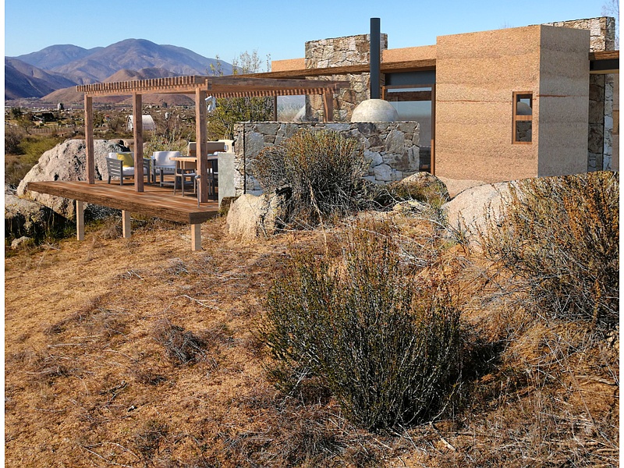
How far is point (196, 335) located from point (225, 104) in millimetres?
14254

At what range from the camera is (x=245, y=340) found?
6.41 m

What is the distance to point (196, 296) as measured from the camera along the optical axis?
7793mm

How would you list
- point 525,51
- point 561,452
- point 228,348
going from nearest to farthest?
point 561,452 → point 228,348 → point 525,51

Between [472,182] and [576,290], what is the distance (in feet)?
28.4

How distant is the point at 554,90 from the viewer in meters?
13.5

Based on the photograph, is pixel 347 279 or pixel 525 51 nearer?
pixel 347 279

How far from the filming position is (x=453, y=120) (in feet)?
46.3

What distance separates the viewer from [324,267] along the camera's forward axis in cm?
557

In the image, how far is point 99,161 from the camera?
607 inches

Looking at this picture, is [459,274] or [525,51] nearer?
[459,274]

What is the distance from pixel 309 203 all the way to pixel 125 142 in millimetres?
8892

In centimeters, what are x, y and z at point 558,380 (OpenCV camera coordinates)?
(176, 105, 503)

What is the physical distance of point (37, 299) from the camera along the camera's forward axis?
9102mm

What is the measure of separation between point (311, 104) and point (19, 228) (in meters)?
7.83

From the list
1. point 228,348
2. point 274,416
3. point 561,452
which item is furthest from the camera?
point 228,348

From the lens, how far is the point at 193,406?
17.9 feet

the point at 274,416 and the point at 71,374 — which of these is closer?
the point at 274,416

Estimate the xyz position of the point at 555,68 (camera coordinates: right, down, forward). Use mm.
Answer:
(4669, -3175, 13445)

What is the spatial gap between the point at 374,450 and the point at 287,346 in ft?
3.83

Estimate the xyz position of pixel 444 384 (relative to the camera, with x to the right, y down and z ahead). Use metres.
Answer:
(0.95, 1.09, 5.05)

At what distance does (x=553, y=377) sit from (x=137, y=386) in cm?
336

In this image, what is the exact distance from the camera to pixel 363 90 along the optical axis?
16344mm
